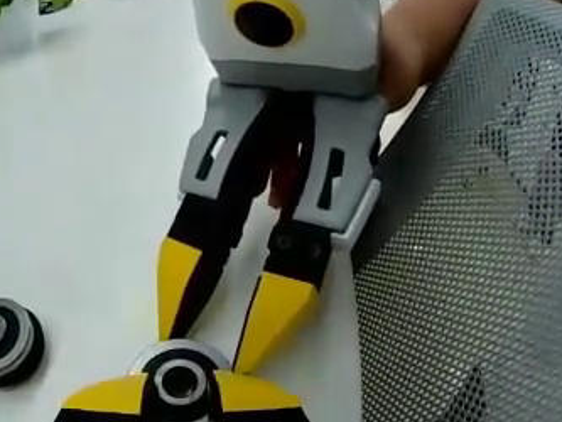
[request] What's nearer the camera in this picture, pixel x=53, y=362 or pixel x=410, y=291?
[reply] pixel x=53, y=362
[request] Depth estimate for pixel x=27, y=247, please. Roughly is fine.
[reply] 172 mm
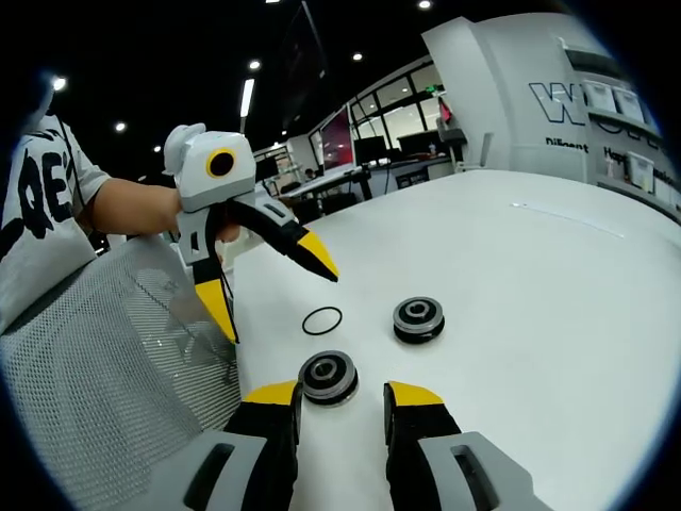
[request] What's nearer the camera in this picture, pixel x=301, y=305 or pixel x=316, y=356?
[reply] pixel x=316, y=356
[request] Depth estimate for pixel x=380, y=124, please. Roughly is fine.
[reply] 3467 mm
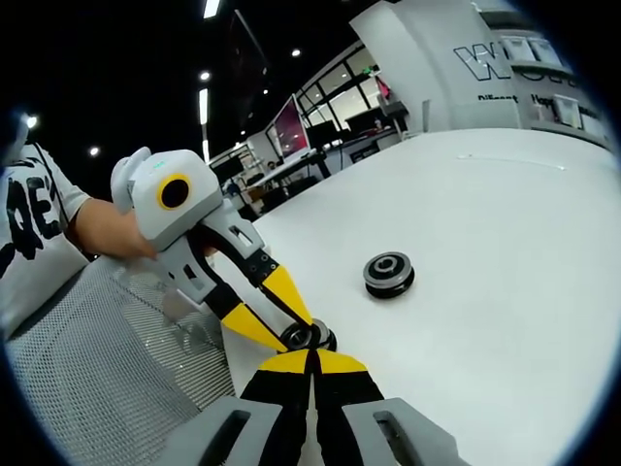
[request] What's nearer the camera in this picture, the wheel @ x=312, y=337 or pixel x=303, y=241?
[reply] the wheel @ x=312, y=337
[request] Depth estimate for pixel x=446, y=141, please. Roughly is fine.
[reply] 556 mm
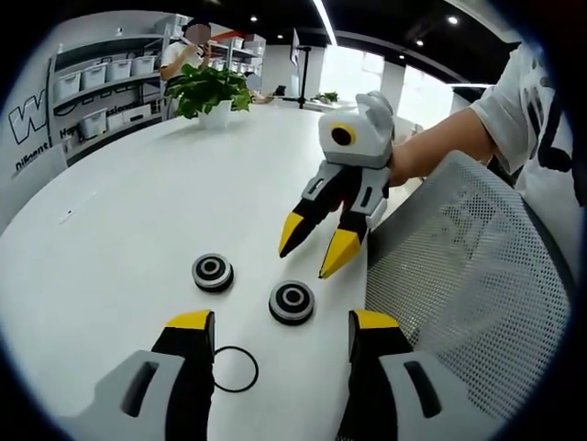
[request] What's nearer the camera in this picture, the wheels @ x=292, y=301 or pixel x=323, y=65?
[reply] the wheels @ x=292, y=301
[request] Depth estimate for pixel x=227, y=339, please. Roughly is fine.
[reply] 147 mm
